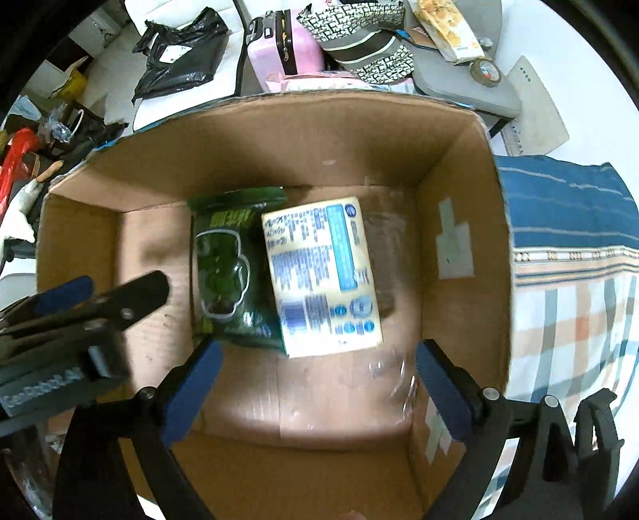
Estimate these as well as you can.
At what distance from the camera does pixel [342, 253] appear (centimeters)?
13.2 centimeters
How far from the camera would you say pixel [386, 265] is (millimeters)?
180 millimeters
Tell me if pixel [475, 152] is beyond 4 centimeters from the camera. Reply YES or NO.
YES
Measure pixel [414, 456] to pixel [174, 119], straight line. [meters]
0.288 meters
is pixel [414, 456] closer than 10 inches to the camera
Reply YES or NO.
YES
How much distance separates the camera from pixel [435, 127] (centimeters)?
10.0 centimeters
